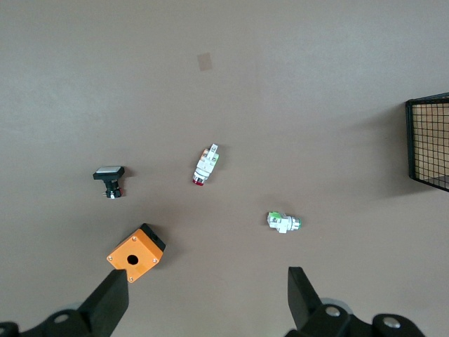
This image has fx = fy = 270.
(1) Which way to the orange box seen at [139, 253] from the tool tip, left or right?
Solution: Left
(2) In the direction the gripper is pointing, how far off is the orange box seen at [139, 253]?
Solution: About 34.0 cm
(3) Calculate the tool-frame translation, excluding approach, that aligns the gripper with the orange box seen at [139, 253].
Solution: 15.6 cm to the left and 12.3 cm down
